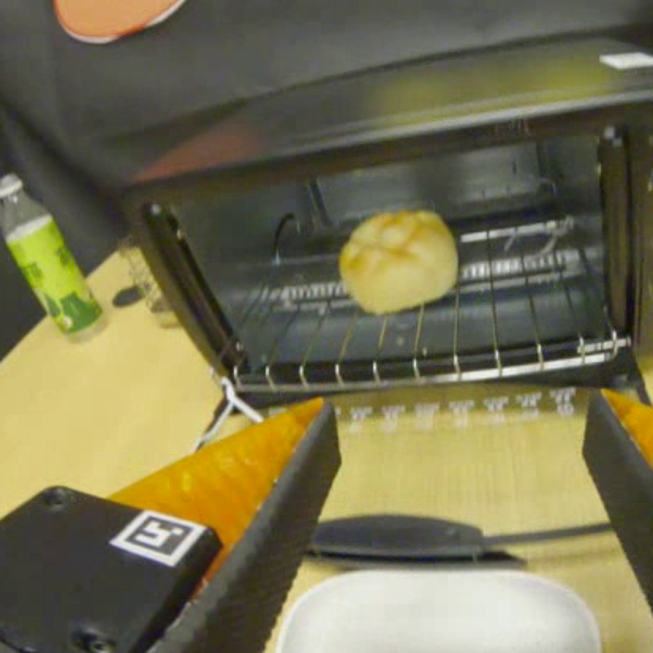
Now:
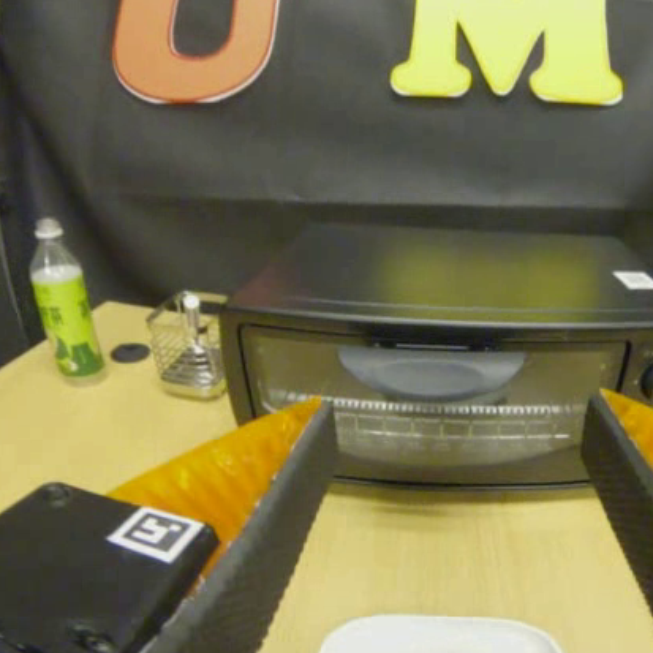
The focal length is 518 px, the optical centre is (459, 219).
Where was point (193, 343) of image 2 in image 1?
hidden
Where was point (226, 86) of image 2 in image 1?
[170, 0]
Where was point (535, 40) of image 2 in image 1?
out of view
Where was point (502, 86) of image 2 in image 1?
out of view
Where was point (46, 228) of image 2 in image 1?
[7, 184]
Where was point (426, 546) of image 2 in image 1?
[438, 450]
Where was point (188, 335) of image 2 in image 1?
hidden
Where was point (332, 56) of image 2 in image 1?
out of view
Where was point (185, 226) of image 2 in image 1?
[167, 152]
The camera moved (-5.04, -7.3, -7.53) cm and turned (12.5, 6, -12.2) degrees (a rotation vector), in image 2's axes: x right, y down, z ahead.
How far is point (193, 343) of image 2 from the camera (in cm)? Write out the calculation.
In image 1: hidden, so can't triangulate
Depth by eye ≈ 44.8 cm
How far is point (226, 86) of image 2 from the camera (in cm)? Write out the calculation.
In image 1: (170, 0)
Lens distortion: too large to triangulate
Depth by eye ≈ 65.5 cm
